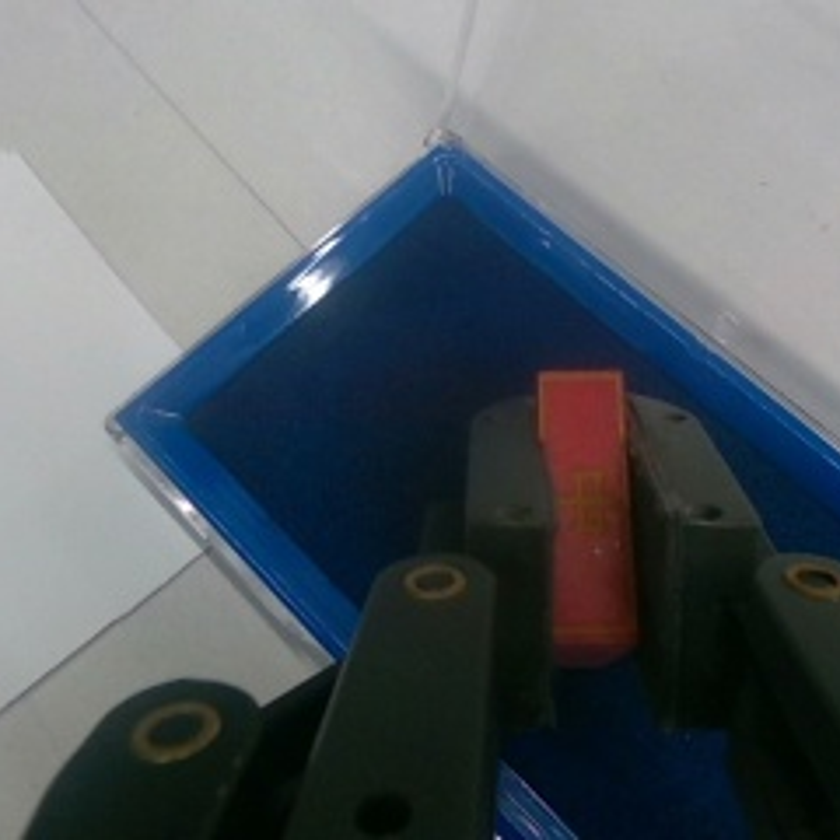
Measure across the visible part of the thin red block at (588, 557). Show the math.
Physical size ≈ 3.6 cm
Edge pixels: (580, 374), (594, 664)
Apparent size = √((594 - 580)² + (664 - 374)²) = 290 px
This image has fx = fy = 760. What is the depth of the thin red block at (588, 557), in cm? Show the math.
Depth = focal length · physical size / apparent size = 760 · 3.6 / 290 = 9.4 cm
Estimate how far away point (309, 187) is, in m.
0.17
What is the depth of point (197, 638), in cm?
13.6
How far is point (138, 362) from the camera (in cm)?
15.5
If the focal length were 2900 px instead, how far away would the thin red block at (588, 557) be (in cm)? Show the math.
Depth = focal length · physical size / apparent size = 2900 · 3.6 / 290 = 36.0 cm
